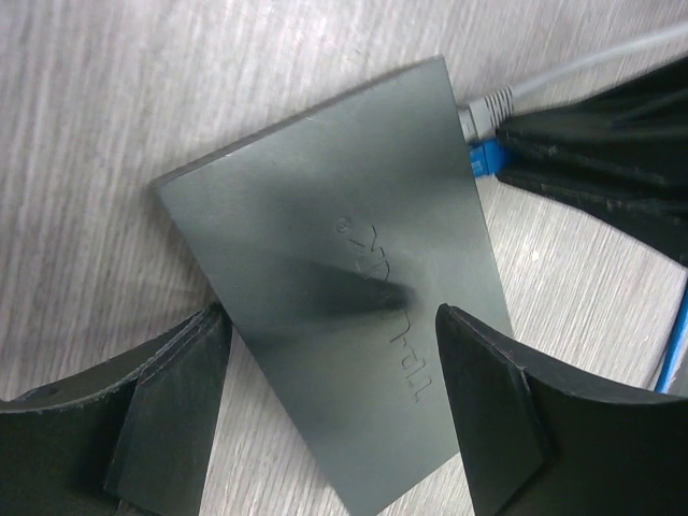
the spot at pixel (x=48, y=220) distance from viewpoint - 5 inches
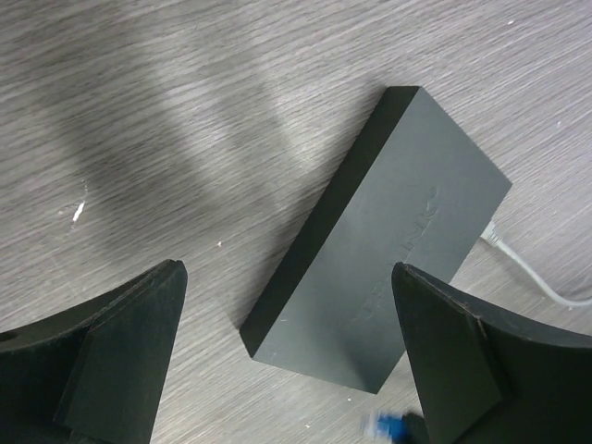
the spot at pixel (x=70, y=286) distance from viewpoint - 6 inches
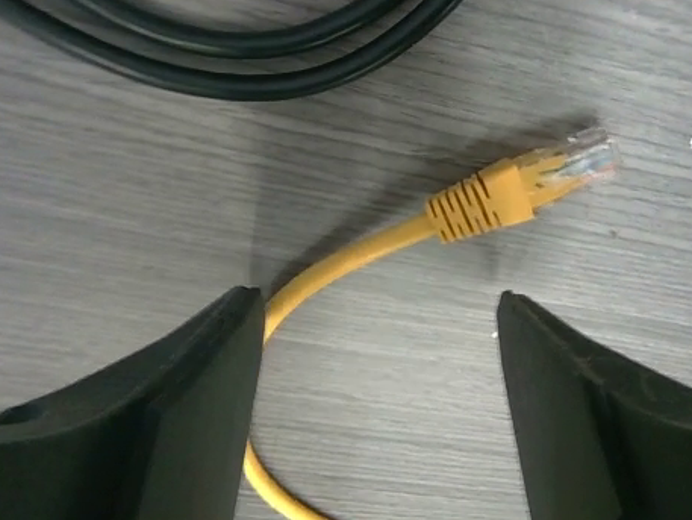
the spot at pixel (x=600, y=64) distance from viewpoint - 5 inches
